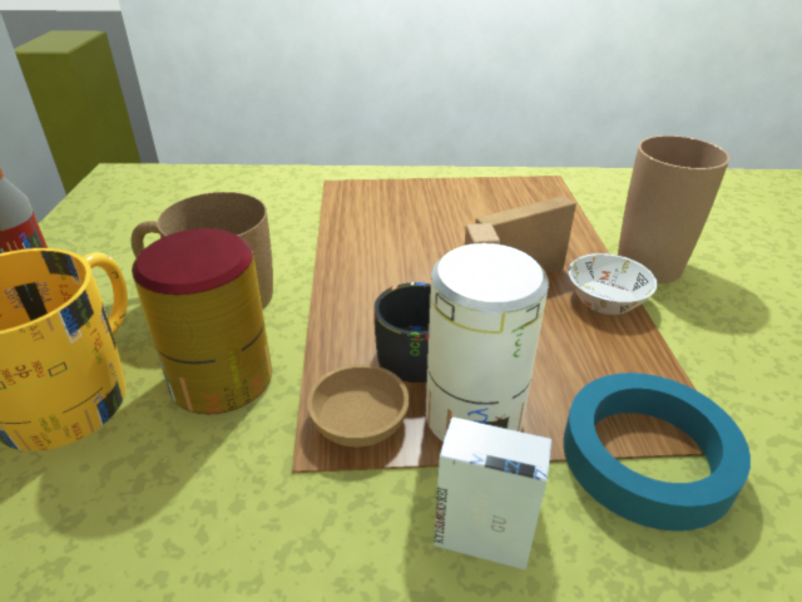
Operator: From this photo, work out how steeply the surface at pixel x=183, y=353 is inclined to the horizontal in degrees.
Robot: 90°
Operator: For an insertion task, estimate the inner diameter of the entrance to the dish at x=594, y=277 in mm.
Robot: 69 mm
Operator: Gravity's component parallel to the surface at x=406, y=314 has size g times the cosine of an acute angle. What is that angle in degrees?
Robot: 2°
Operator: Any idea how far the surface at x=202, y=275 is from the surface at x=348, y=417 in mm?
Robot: 134 mm
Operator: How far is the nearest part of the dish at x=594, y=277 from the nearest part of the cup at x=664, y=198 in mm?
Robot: 9 mm
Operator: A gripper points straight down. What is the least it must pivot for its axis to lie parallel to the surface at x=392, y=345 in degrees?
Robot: 1°
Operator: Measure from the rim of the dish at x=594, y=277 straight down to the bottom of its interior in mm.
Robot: 21 mm
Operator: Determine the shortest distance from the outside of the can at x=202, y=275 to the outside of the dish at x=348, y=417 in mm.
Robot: 40 mm
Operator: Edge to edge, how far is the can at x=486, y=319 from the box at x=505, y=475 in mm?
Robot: 39 mm
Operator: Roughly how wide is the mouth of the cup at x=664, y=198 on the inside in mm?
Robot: 68 mm
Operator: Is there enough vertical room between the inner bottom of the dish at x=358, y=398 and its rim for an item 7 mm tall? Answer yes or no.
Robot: yes
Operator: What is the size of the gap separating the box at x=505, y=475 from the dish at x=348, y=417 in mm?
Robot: 54 mm
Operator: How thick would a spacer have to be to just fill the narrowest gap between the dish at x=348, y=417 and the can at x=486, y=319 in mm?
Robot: 12 mm
